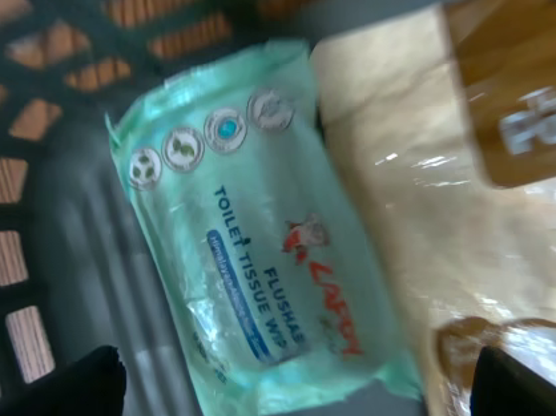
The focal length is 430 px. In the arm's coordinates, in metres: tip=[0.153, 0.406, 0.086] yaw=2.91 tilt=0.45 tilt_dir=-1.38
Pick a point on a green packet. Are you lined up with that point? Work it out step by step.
Green packet: at (289, 330)
Going straight down, the gripper lands at: (300, 325)
Gap right in the picture ≈ -0.004 m
Gap up in the picture ≈ -0.002 m
Picture right, in the arm's axes = (cos(yaw), sin(yaw)) = (cos(2.91), sin(2.91)) = (-0.973, 0.230)
Picture up, in the arm's axes = (-sin(yaw), cos(yaw)) = (-0.230, -0.973)
Move = gap right × picture right + gap up × picture up = -0.004 × (-0.973, 0.230) + (-0.002) × (-0.230, -0.973) = (0.004, 0.001) m
New position = tip + move = (0.153, 0.406) + (0.004, 0.001) = (0.157, 0.407) m
Length of the move = √(0.004² + 0.001²) = 0.004 m
Lined up (within 0.02 m)? 0.004 < 0.02, so yes
